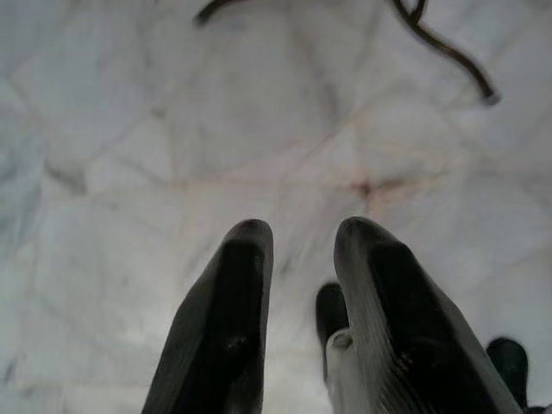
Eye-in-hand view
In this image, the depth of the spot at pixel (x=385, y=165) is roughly twenty-eight inches.
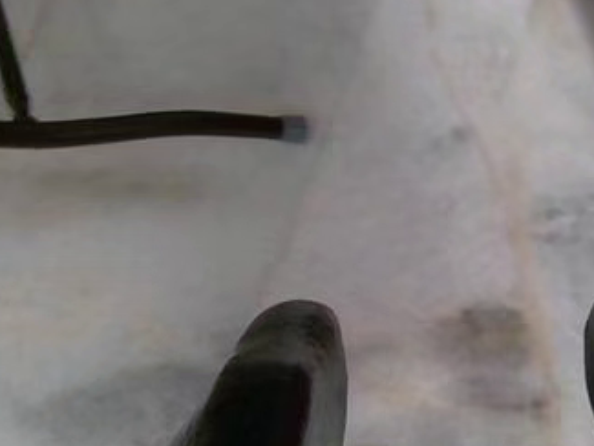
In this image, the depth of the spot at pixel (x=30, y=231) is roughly twenty-nine inches.
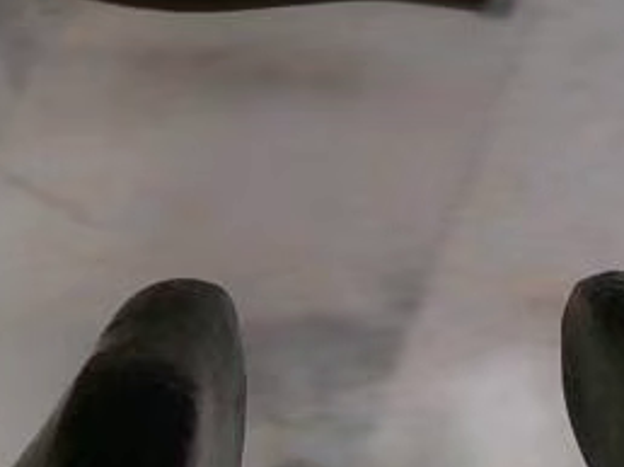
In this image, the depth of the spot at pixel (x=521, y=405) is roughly twenty-five inches.
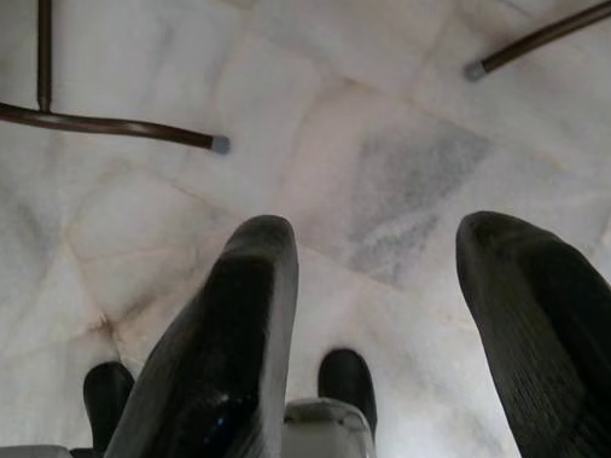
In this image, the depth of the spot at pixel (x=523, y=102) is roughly twenty-seven inches.
